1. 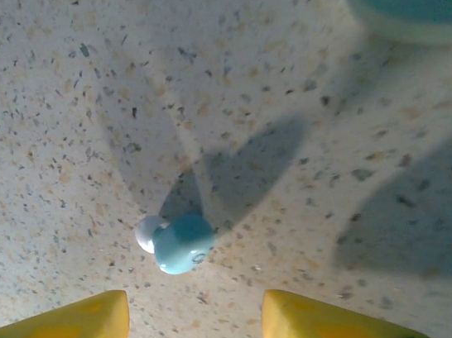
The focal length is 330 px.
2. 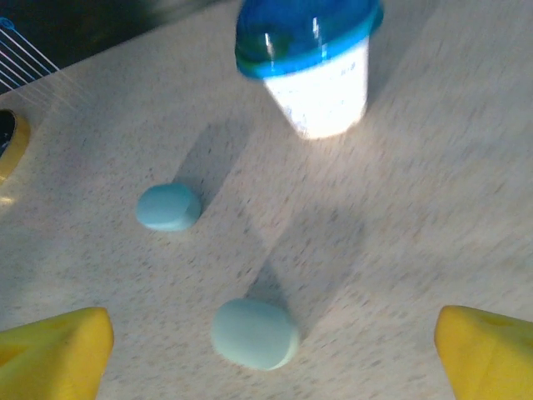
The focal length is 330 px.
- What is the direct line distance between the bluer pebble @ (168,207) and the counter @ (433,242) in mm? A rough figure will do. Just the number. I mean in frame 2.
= 209
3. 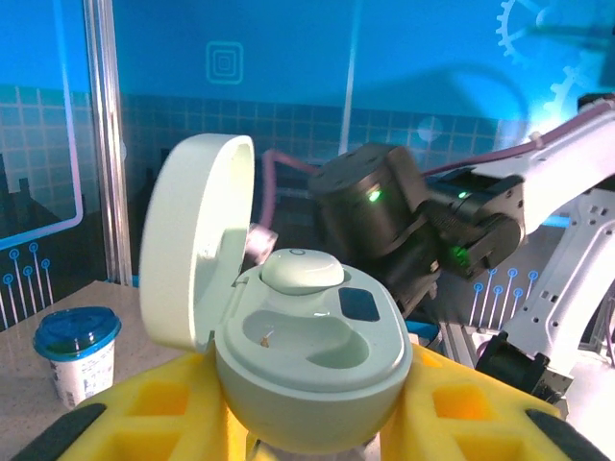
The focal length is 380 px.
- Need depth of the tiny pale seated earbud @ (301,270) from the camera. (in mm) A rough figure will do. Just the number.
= 91
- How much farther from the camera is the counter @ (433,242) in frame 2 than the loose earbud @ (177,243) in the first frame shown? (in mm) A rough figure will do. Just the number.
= 122
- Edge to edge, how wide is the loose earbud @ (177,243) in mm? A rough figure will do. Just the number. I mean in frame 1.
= 19
